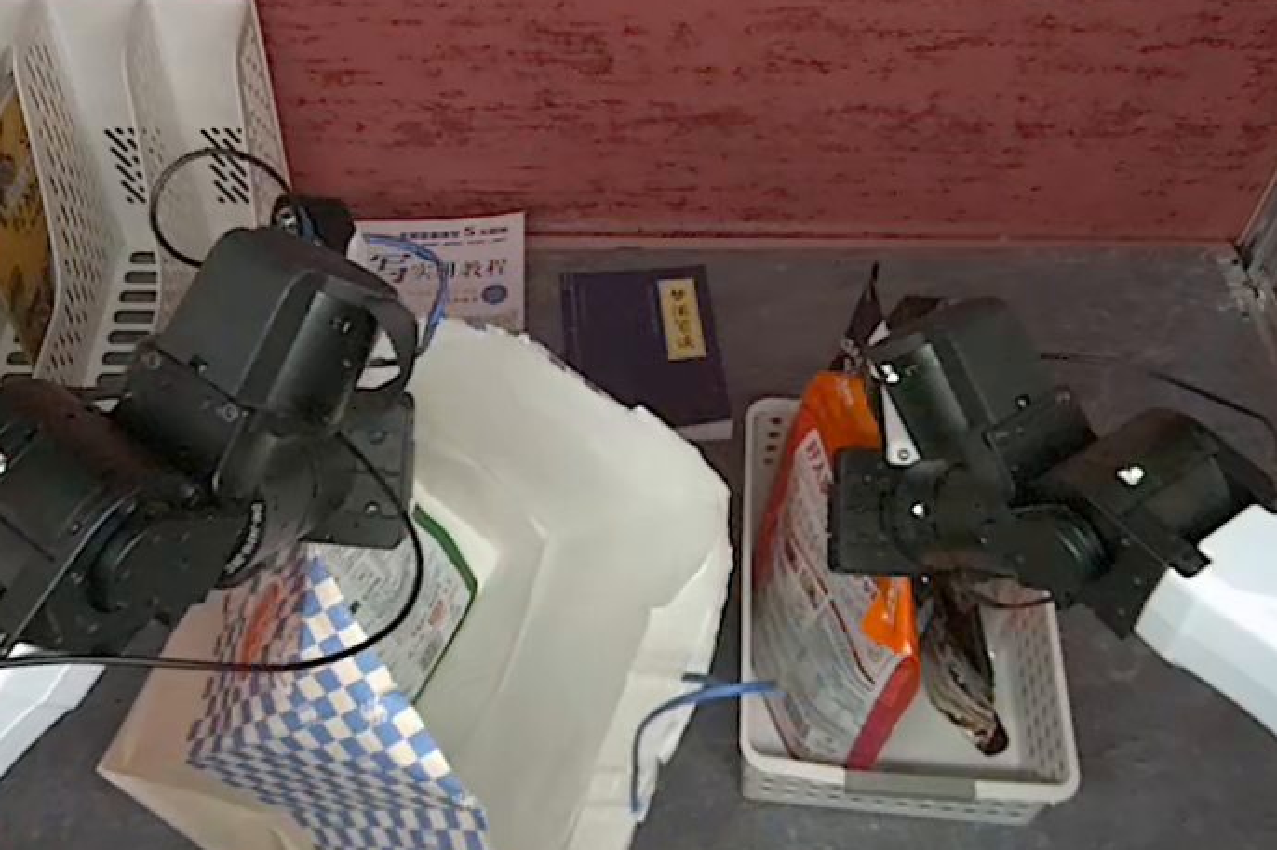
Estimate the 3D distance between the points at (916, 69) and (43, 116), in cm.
70.1
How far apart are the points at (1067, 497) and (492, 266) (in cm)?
72.5
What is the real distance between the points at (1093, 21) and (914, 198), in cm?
22.0
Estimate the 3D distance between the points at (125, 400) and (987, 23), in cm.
83.8
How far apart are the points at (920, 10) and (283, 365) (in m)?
0.78
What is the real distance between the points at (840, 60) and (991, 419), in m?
0.61
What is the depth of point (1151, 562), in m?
0.51
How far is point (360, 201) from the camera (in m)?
1.25
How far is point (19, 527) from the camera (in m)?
0.40
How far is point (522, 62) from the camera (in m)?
1.11
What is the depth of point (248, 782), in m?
0.71
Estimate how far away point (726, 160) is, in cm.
120.0
